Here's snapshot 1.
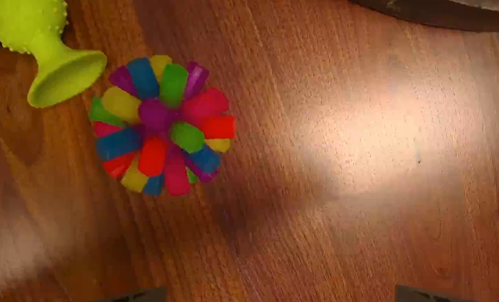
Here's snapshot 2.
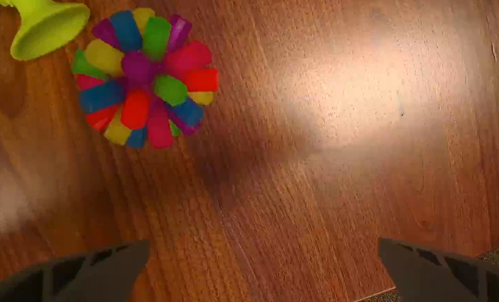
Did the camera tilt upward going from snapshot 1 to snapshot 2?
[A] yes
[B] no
B
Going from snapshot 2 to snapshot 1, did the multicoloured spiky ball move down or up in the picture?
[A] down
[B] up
A
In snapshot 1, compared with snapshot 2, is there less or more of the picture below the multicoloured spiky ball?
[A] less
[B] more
A
